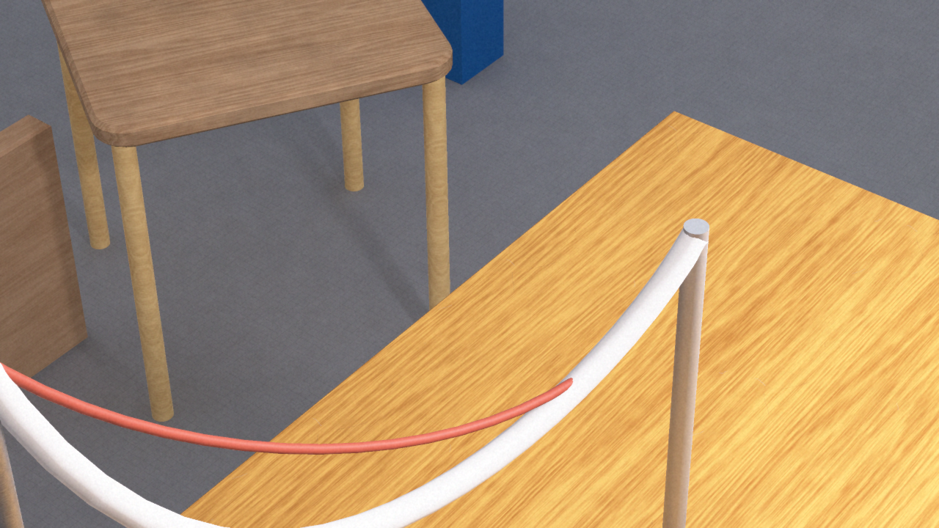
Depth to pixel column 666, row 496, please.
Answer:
approx. 1.09m
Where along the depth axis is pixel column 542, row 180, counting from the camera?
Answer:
approx. 2.98m
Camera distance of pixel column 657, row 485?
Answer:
approx. 1.26m
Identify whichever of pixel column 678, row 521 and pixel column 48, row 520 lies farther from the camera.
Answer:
pixel column 48, row 520
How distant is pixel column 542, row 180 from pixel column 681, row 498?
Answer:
approx. 1.91m
